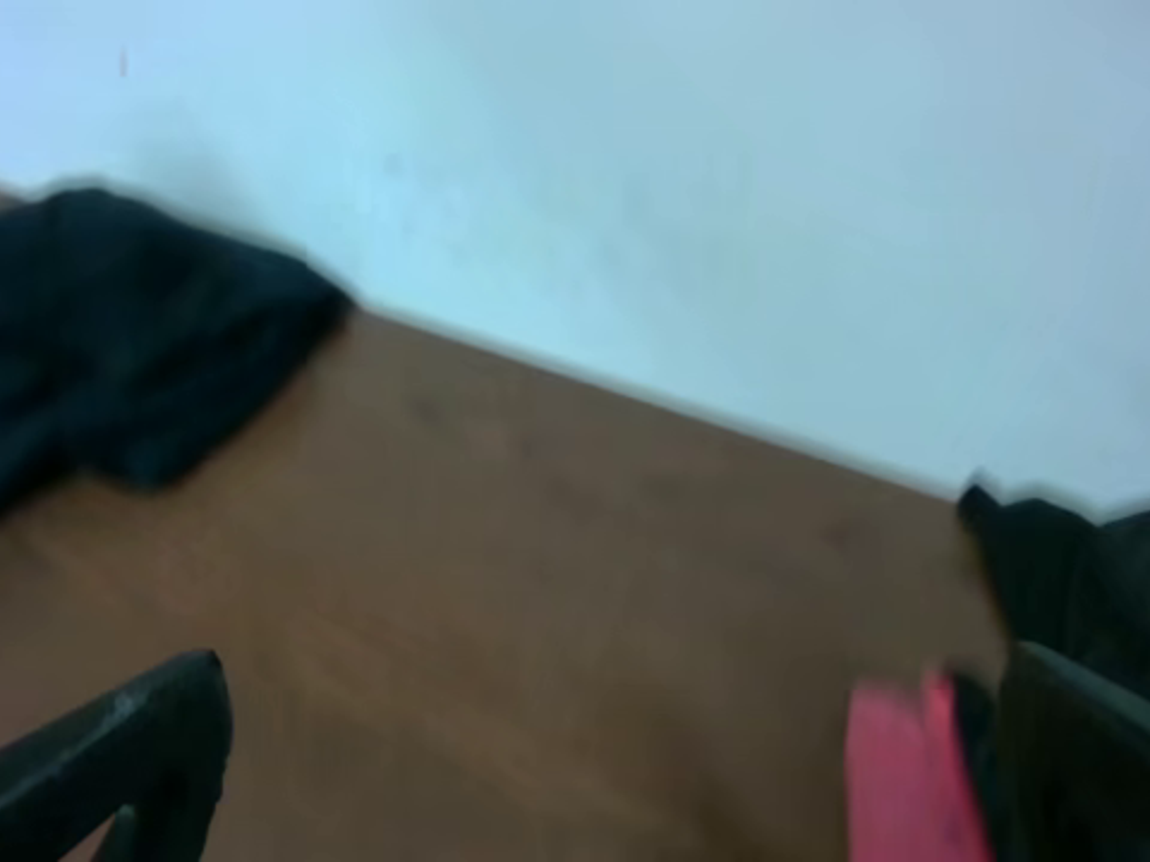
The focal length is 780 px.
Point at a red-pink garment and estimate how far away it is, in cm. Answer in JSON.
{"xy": [914, 815], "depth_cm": 39.2}
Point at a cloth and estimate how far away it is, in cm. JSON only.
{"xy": [77, 334], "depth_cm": 55.0}
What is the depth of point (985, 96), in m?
0.457
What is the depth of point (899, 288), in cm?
53.5
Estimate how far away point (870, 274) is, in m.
0.537
